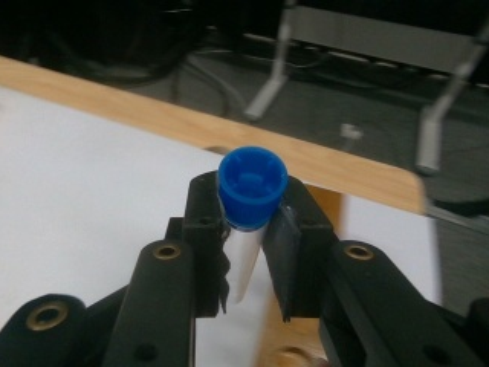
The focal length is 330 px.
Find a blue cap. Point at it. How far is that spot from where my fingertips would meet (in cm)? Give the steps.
Where the fingertips would meet: at (236, 202), depth ≈ 11.2 cm
Blue cap: at (252, 172), depth ≈ 8.7 cm
Ahead = object depth - fingertip depth = 8.7 - 11.2 = -2.5 cm
Right of the fingertips ≈ 0.2 cm
Down from the fingertips ≈ -0.9 cm
Straight-line distance = √(ahead² + right² + down²) = √((-2.5)² + 0.2² + (-0.9)²) = 2.7 cm
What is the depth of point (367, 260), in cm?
6.7
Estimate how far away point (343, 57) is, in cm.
194.6
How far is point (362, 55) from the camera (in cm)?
186.7
